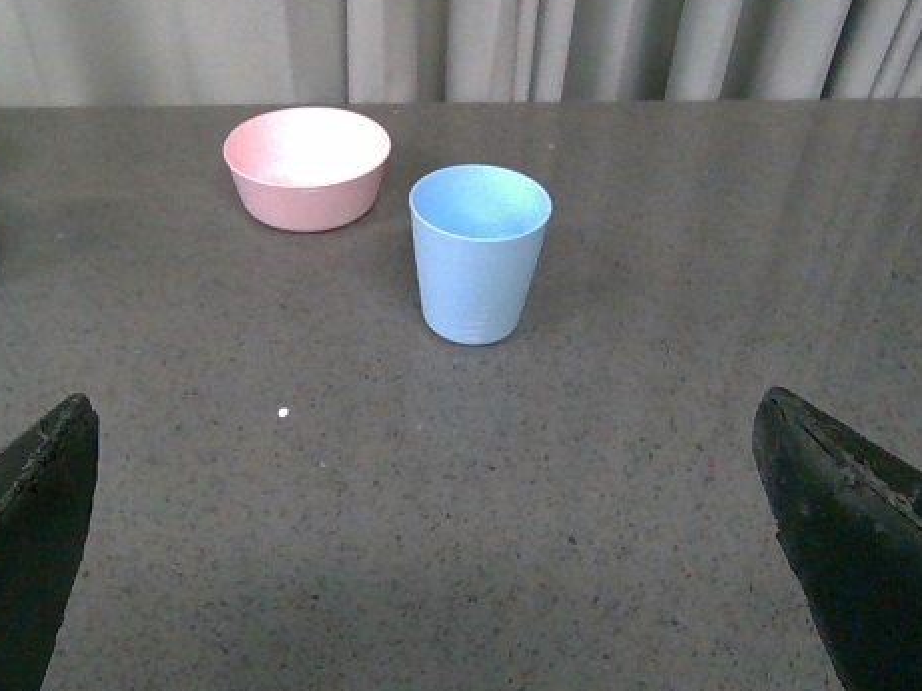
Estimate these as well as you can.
Question: Would the blue cup located at column 479, row 216 remain out ahead of the end effector after it moves 7.6 in forward? (Y/N)
Answer: Y

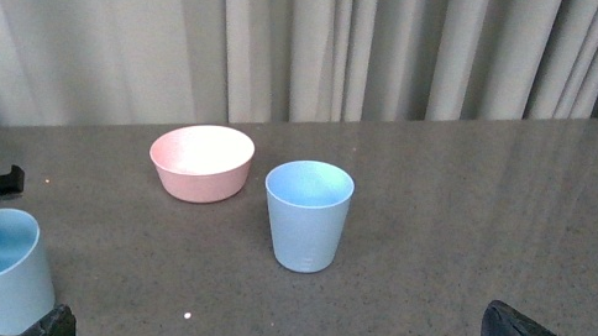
Question: Would the blue cup located at column 308, row 193 remain out ahead of the end effector after it moves 20 in forward? (Y/N)
Answer: N

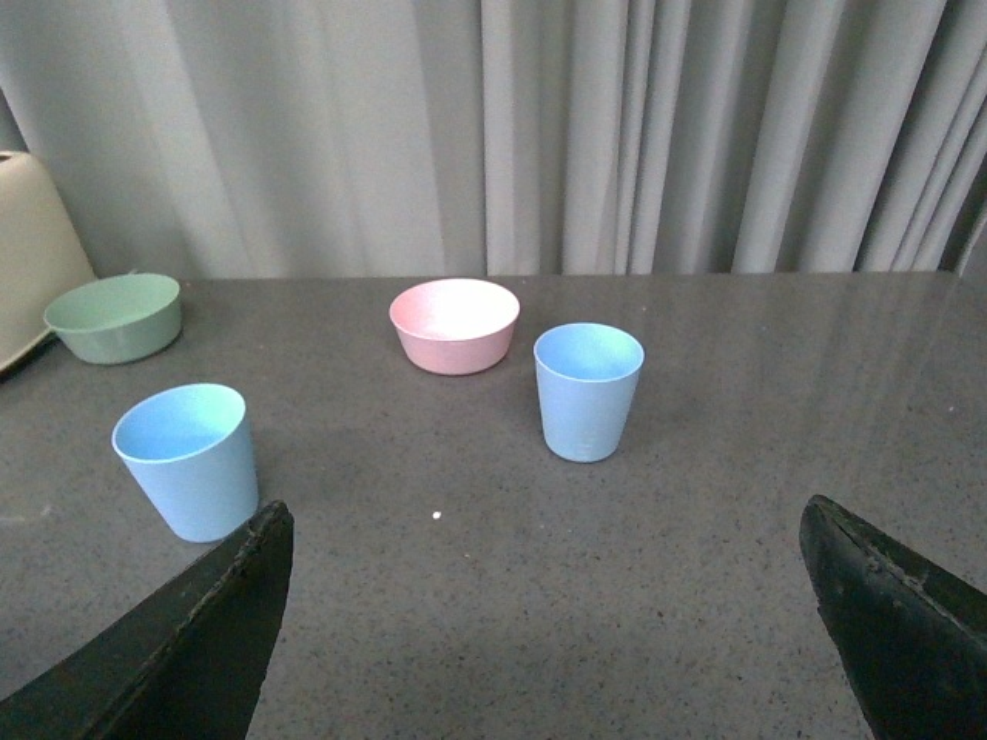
Question: Would the blue cup located at column 588, row 363 remain out ahead of the end effector after it moves 7.9 in forward? (Y/N)
Answer: Y

